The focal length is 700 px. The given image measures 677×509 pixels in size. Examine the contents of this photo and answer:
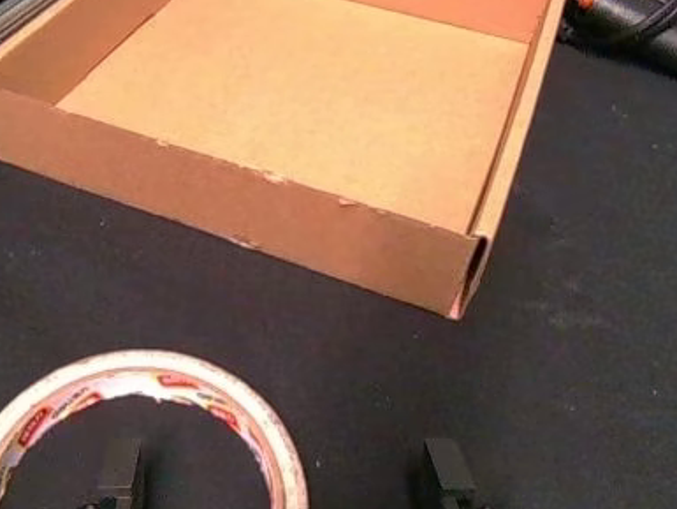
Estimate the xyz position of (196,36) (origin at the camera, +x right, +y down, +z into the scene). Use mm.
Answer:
(-73, -112, 349)

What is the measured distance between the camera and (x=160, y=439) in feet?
0.654

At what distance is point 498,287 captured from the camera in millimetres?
254

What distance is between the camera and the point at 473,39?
36.9 cm

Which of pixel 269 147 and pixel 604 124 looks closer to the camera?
pixel 269 147

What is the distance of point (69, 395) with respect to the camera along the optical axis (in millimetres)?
198

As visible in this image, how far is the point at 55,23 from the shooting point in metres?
0.283

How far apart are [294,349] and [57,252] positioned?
9.5 centimetres

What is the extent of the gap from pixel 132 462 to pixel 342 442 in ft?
0.212

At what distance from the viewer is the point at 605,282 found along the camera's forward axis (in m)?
0.261

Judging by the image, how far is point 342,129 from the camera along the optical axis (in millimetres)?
306

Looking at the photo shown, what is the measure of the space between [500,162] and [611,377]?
0.258 feet

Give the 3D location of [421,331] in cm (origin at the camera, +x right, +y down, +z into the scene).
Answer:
(2.7, 2.6, 23.6)

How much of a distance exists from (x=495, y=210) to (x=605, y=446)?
7.8 centimetres

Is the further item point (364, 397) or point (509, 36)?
point (509, 36)

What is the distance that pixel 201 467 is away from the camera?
195mm

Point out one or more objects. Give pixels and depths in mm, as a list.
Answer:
- white tape (287, 492): 183 mm

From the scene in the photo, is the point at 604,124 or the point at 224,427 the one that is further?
the point at 604,124
